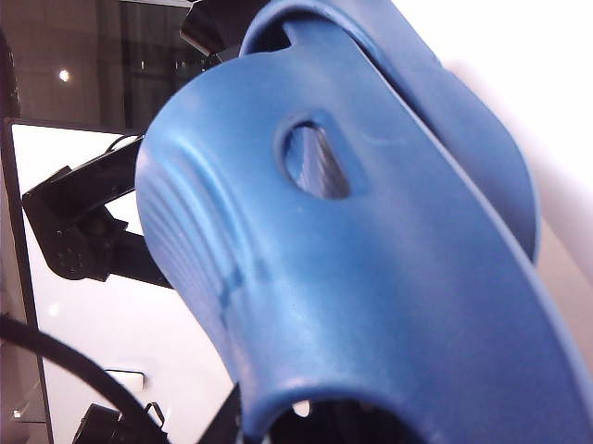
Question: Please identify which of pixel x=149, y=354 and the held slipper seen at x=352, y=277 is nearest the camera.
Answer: held slipper seen at x=352, y=277

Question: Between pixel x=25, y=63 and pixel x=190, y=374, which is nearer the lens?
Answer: pixel x=190, y=374

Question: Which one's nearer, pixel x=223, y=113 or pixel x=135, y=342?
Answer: pixel x=223, y=113

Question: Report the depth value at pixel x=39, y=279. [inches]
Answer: 44.8

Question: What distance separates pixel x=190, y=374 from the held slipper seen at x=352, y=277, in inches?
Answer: 49.4

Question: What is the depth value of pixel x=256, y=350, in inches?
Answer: 3.8

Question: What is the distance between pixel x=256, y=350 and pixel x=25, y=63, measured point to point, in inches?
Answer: 156.6

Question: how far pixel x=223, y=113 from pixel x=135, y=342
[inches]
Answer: 48.3

